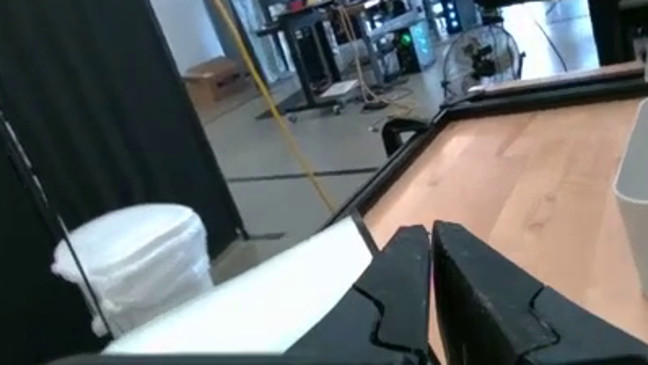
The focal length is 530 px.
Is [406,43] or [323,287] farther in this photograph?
[406,43]

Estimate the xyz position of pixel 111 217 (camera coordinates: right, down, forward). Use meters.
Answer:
(-0.650, 0.105, 1.707)

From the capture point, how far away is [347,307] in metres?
0.071

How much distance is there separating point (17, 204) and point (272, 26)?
3089 millimetres

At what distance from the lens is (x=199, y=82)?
4.965 meters

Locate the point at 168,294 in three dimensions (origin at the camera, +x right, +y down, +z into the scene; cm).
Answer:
(-40.9, 29.4, 147.5)

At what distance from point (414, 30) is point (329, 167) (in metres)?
1.932

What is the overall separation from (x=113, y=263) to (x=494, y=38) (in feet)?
8.976

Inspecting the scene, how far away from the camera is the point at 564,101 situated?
69.3 centimetres

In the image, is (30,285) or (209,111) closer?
(30,285)

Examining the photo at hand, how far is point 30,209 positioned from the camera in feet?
6.015

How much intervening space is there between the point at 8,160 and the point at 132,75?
0.637 meters

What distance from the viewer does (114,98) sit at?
2.171 m

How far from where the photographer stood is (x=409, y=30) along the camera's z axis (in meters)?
4.400

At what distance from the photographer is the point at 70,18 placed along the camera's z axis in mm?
2030

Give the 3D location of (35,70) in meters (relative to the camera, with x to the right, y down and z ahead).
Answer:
(-0.998, -0.390, 1.901)

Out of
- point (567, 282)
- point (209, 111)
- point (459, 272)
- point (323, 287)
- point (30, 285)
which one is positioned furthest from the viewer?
point (209, 111)

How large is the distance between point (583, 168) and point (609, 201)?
0.076 m

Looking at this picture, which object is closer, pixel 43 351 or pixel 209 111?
pixel 43 351

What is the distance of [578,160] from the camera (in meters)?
0.540

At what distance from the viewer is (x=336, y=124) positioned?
406.7 centimetres

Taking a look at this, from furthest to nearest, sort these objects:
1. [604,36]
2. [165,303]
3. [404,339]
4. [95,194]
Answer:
[95,194] > [165,303] > [604,36] > [404,339]

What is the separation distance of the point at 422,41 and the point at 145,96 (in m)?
2.828
